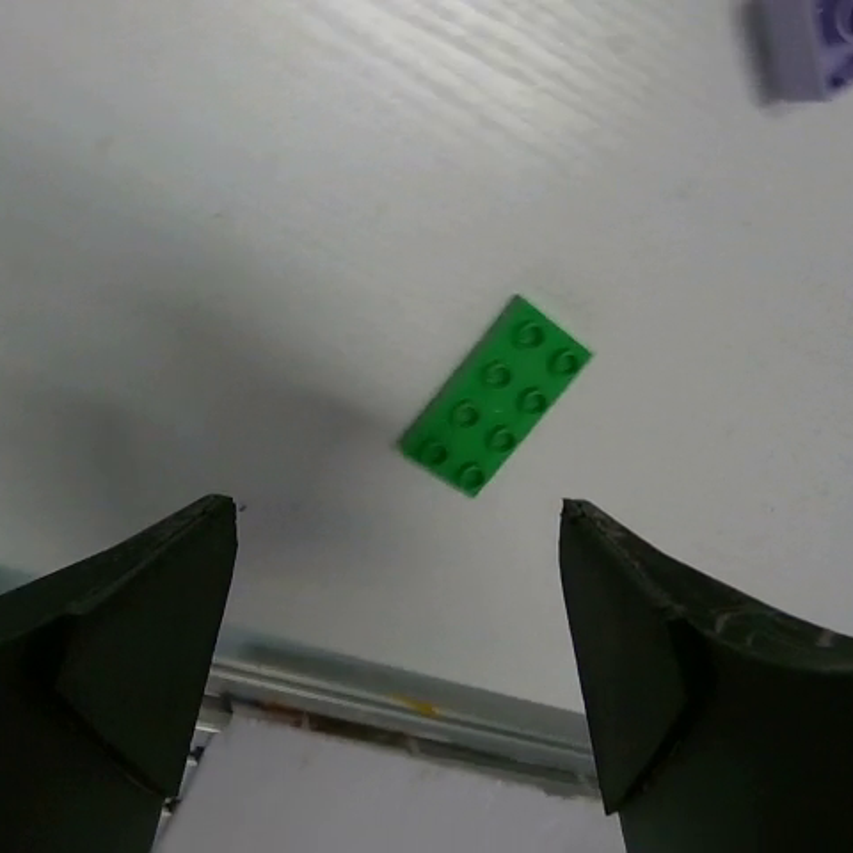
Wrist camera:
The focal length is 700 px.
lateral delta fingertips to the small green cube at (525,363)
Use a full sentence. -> Centering the tool tip on the small green cube at (525,363) calls for a sideways translation of 3.9 centimeters right.
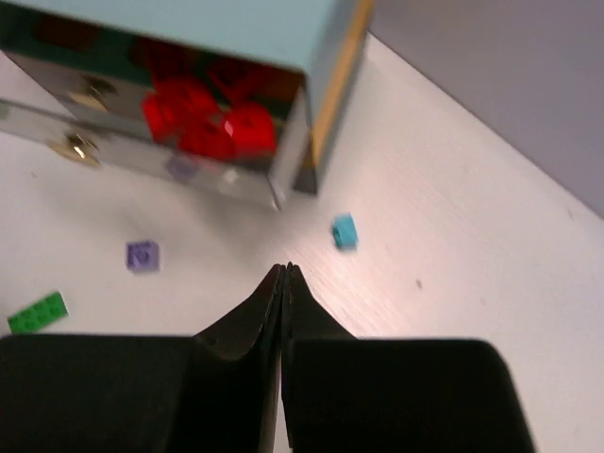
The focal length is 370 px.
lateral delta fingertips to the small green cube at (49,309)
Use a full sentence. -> Centering the tool tip on the small green cube at (49,309) calls for a sideways translation of 30.0 centimeters left.
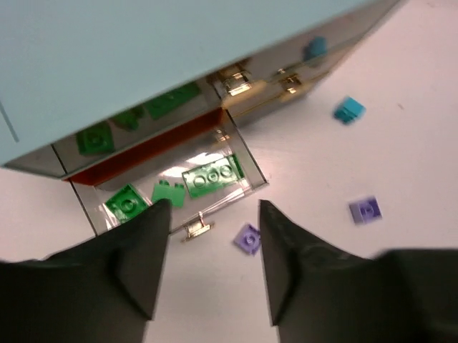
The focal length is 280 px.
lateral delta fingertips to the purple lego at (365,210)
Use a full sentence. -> Centering the tool tip on the purple lego at (365,210) calls for a sideways translation of 21.0 centimeters right.
